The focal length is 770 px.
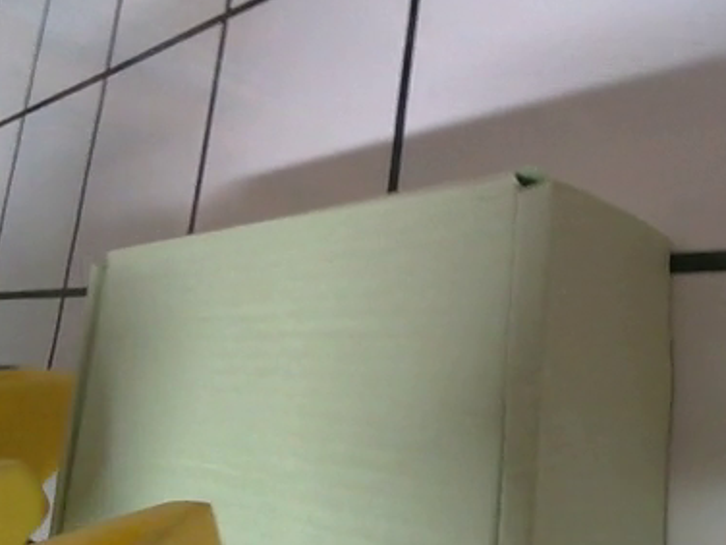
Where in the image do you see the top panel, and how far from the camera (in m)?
[306,443], 0.137 m

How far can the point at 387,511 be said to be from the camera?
0.391 ft

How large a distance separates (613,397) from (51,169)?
335 millimetres

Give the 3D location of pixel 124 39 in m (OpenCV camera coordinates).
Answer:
(-0.105, -0.104, 0.351)

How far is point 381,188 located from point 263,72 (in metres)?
0.08

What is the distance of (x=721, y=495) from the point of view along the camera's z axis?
12.1 centimetres

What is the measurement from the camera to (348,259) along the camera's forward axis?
0.458 ft

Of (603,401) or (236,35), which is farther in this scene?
(236,35)

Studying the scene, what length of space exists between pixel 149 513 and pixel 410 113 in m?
0.13

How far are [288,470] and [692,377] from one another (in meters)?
0.07

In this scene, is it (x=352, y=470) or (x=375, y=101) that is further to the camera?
(x=375, y=101)

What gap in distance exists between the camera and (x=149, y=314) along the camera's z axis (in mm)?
192

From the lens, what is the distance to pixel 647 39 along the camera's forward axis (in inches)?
5.79

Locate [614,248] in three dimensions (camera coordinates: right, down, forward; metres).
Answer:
(0.041, -0.004, 0.121)

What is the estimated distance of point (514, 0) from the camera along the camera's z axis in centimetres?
17.7

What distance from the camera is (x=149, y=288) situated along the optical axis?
0.640ft

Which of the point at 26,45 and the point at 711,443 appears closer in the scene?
the point at 711,443

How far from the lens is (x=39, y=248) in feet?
1.23
